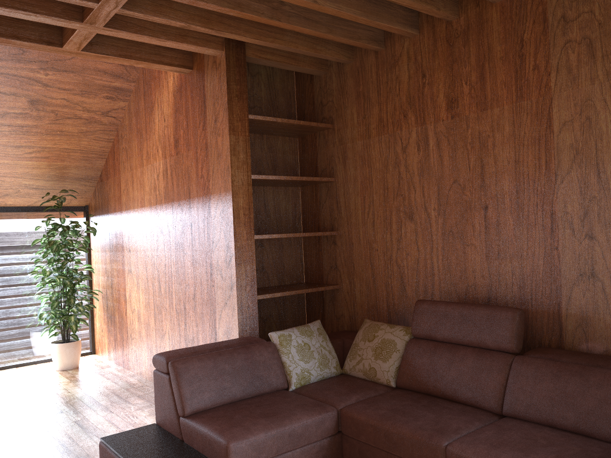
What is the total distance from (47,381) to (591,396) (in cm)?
419

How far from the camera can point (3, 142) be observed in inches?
173

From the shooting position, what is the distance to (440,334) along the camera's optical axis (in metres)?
2.76

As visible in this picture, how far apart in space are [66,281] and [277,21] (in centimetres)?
330

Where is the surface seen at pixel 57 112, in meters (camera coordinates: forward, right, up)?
(4.34, -2.10, 0.98)

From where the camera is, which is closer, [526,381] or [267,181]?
[526,381]

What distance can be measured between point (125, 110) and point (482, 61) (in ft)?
10.2

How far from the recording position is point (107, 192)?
5058mm

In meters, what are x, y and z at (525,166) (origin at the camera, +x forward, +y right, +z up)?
(2.62, 1.05, 0.32)

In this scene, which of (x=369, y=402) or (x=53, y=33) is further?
(x=53, y=33)

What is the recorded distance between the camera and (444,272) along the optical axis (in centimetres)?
303

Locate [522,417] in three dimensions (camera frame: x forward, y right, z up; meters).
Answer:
(2.26, 0.89, -0.79)

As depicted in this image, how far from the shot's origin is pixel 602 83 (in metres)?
2.33

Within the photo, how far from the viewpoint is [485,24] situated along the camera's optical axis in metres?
2.77

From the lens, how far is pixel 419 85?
10.3 feet

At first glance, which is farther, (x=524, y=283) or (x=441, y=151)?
(x=441, y=151)

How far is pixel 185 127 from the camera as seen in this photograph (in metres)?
3.69

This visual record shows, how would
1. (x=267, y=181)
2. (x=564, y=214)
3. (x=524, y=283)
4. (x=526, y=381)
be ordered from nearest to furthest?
(x=526, y=381), (x=564, y=214), (x=524, y=283), (x=267, y=181)

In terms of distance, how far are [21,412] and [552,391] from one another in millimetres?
3429

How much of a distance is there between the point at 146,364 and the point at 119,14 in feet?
9.15

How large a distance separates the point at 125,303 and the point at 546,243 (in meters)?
3.64

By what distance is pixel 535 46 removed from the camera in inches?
101

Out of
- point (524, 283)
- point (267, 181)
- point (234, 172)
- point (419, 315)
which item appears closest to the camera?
point (524, 283)
